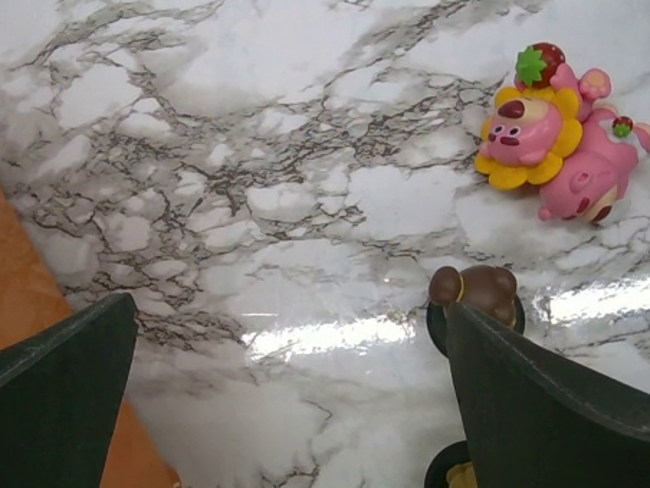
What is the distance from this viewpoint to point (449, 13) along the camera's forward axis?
32.2 centimetres

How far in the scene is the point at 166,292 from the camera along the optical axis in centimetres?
31.8

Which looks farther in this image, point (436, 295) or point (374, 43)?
point (374, 43)

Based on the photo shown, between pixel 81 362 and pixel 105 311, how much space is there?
0.062ft

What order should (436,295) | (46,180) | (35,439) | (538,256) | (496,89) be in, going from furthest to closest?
1. (46,180)
2. (496,89)
3. (538,256)
4. (436,295)
5. (35,439)

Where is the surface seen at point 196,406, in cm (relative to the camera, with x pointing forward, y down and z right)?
(30.0, 8.7, -6.9)

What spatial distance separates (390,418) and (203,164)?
0.579 ft

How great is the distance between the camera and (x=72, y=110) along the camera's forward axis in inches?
14.08

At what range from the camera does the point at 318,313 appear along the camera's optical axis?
299 mm

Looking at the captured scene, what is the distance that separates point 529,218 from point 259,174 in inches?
5.83

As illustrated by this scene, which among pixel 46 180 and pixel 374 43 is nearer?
pixel 374 43

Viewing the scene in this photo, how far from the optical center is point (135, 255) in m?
0.327

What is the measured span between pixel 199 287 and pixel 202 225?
3.6 centimetres

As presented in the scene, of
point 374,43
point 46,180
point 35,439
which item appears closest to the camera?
point 35,439

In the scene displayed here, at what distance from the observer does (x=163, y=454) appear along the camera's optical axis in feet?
0.977

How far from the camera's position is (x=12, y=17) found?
1.262ft

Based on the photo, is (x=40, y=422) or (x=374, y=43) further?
(x=374, y=43)

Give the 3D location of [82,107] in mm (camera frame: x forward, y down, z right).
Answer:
(356, -88, -156)

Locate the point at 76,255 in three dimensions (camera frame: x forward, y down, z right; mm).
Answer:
(334, 7, -149)

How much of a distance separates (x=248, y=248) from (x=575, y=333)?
174mm

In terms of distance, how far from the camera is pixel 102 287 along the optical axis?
32.6 cm

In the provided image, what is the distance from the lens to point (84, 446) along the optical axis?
117 millimetres

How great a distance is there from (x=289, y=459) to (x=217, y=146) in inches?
7.08
